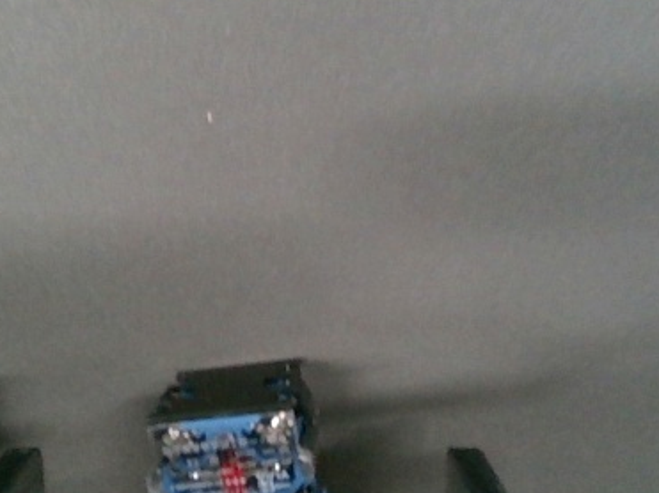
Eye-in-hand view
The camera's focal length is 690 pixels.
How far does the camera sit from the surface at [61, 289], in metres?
That's 0.170 m.
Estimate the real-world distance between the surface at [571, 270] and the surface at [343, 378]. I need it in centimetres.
Best guess: 6.1 cm.
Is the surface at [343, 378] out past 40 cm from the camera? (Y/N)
N
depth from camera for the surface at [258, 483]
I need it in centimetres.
The depth is 15.1 cm.
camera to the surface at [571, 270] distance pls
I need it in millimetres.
Somewhere near 169 mm.
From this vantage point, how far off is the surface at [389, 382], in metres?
Approximately 0.177 m.
